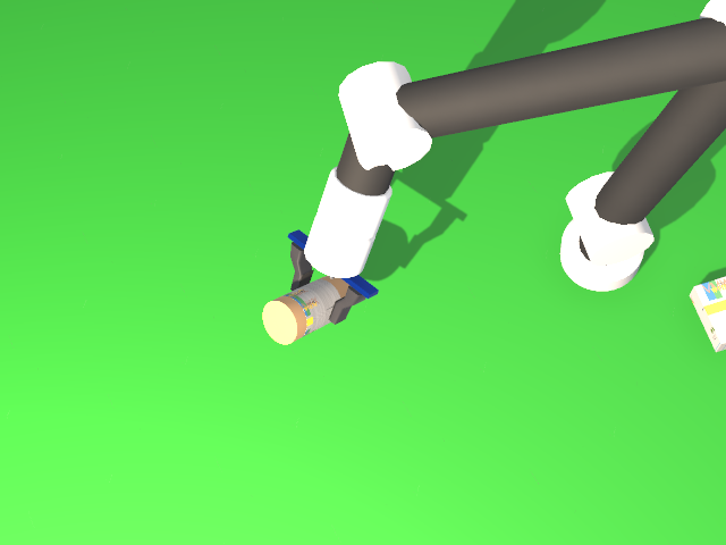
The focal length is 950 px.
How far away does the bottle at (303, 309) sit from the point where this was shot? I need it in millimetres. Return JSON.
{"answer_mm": 958}

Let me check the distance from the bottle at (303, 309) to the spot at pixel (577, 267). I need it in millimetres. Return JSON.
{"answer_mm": 321}

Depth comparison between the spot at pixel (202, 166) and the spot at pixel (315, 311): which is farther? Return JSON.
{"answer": "spot at pixel (202, 166)"}

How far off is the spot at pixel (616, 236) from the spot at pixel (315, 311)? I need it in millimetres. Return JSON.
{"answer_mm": 316}

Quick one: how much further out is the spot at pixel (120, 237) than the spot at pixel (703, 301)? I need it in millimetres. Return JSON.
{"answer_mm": 160}

